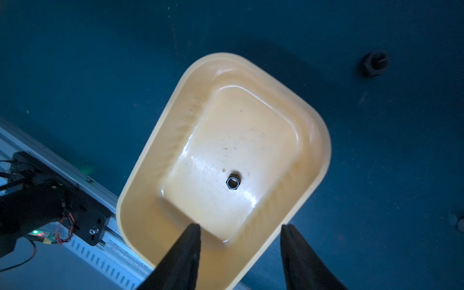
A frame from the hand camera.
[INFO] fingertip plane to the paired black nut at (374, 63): 14 centimetres
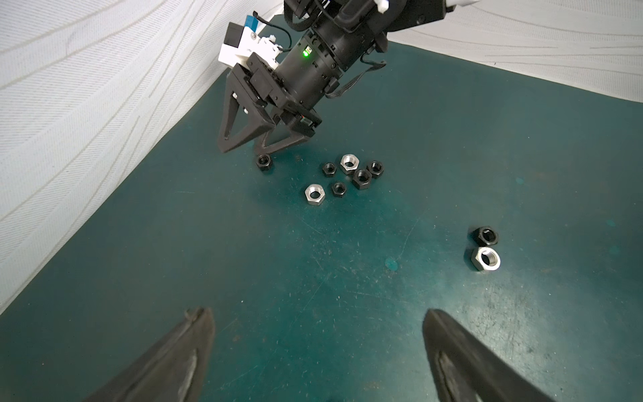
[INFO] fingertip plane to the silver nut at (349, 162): 24 centimetres
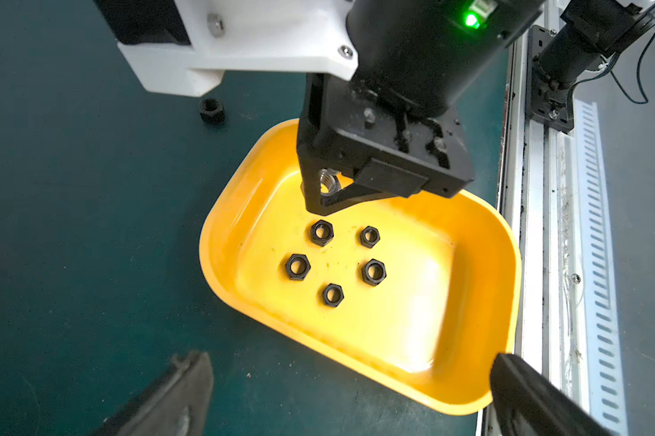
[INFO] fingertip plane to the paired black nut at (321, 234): 18 centimetres
